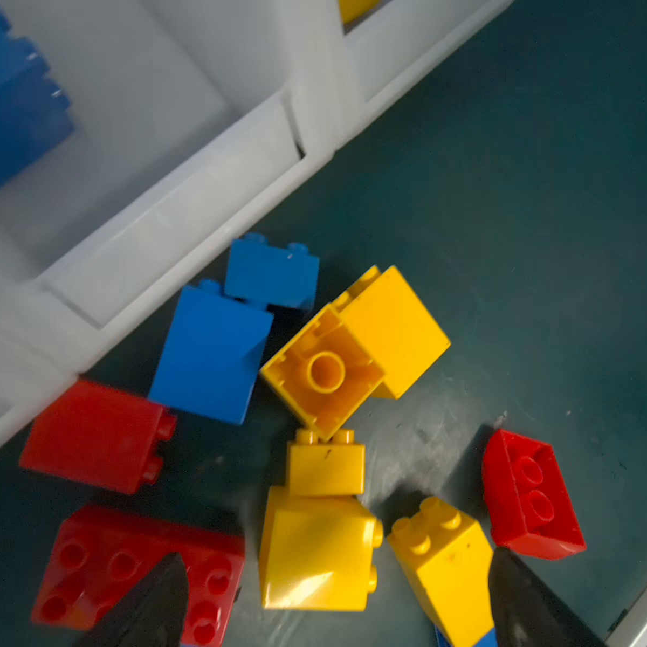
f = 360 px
If the arm picks up the long red lego @ (535, 524) and sets it down on the yellow brick @ (316, 569), is its sideways motion in the image rightward?
(1) no (2) yes
(1) no
Cutting away the image from the top down, is the blue lego @ (208, 367) gone before the long red lego @ (535, 524)?
(1) yes (2) no
(1) yes
Is the blue lego @ (208, 367) neither right of the centre nor in the exact middle of the photo?
(1) yes (2) no
(1) yes
Which of the long red lego @ (535, 524) or the blue brick @ (273, 275) survives longer if the picture is cropped upward from its bottom?
(1) the long red lego (2) the blue brick
(2) the blue brick
Suppose the picture is reflected across a vertical line. Would the long red lego @ (535, 524) then sit to the right or left of the blue lego @ (208, 367)?
(1) right (2) left
(2) left
